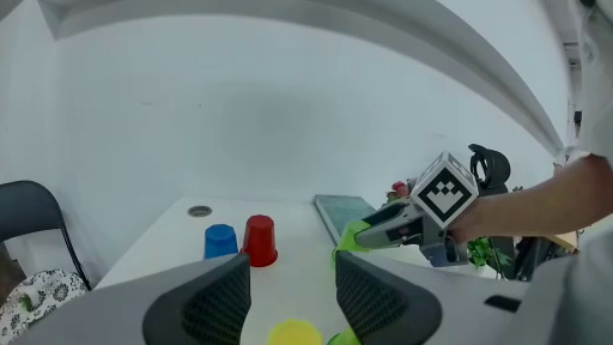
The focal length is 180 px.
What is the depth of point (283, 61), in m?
0.489
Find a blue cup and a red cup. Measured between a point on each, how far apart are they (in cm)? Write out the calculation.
Blue cup: at (218, 237), depth ≈ 25.2 cm
Red cup: at (259, 237), depth ≈ 29.7 cm
Gap across the image ≈ 5.6 cm
Depth gap = 29.7 − 25.2 = 4.5 cm
Total distance = √(gap across the image² + depth gap²) = √(5.6² + 4.5²) = 7.2 cm
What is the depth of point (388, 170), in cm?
62.8
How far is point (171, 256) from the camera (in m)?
0.280
